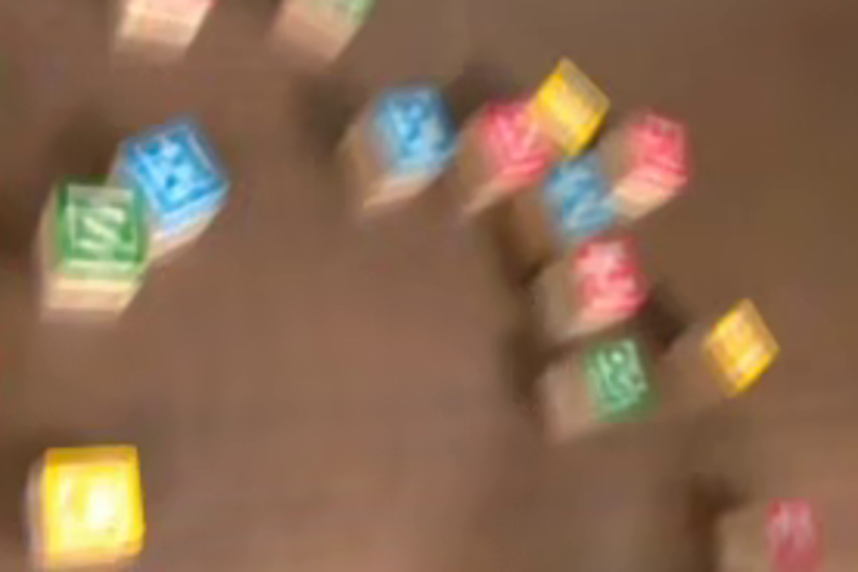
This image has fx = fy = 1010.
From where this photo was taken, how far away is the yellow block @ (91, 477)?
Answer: The yellow block @ (91, 477) is at a depth of 333 millimeters.
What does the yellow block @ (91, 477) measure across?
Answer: The real-world width of the yellow block @ (91, 477) is close to 32 millimeters.
